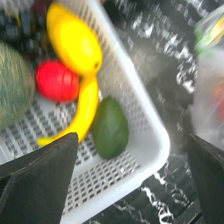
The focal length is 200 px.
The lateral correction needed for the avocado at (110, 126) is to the left.
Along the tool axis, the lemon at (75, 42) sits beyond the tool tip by 16.3 cm.
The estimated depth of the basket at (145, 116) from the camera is 27.5 cm.
